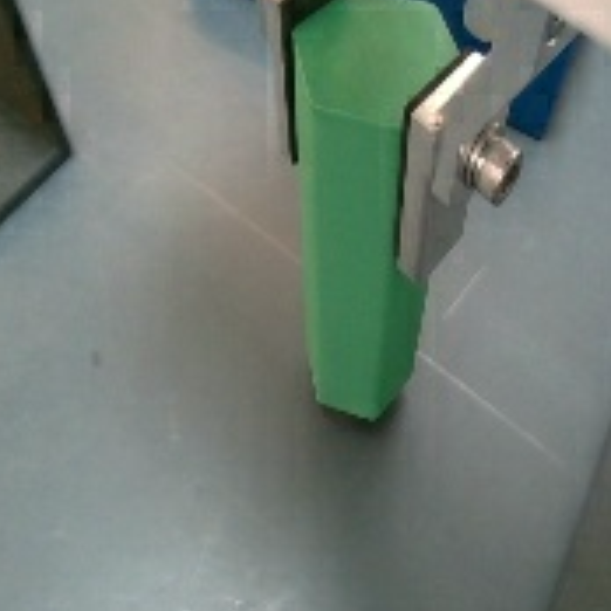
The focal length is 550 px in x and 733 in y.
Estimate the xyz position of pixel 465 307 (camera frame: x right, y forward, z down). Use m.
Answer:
(0.067, 0.227, 0.001)

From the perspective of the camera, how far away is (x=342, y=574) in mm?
184

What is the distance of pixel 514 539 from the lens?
0.186 meters

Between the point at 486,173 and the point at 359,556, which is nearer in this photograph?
the point at 486,173

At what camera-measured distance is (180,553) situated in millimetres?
189

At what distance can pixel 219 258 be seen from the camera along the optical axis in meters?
0.242

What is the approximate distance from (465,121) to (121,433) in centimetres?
15.6

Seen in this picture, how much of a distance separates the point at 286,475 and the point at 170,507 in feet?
0.135

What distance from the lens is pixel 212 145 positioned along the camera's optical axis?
10.69 inches

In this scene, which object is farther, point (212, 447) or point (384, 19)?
point (212, 447)

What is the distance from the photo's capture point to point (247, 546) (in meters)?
0.189

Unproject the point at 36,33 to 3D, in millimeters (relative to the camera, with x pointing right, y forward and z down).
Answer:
(-150, 313, -115)

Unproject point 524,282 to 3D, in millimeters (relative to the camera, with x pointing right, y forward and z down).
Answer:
(95, 231, -7)

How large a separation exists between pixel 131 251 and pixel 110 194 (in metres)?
0.029

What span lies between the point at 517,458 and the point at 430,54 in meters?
0.122

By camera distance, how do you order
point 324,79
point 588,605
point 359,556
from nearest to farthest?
1. point 324,79
2. point 588,605
3. point 359,556

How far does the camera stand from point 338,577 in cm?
18.4

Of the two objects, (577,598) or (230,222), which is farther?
(230,222)

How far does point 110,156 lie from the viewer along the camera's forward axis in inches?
10.63

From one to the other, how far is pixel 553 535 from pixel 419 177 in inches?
4.82

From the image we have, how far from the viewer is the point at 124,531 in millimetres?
193

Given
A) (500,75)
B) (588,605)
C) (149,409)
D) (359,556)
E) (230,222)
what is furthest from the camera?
(230,222)

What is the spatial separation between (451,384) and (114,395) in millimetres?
130
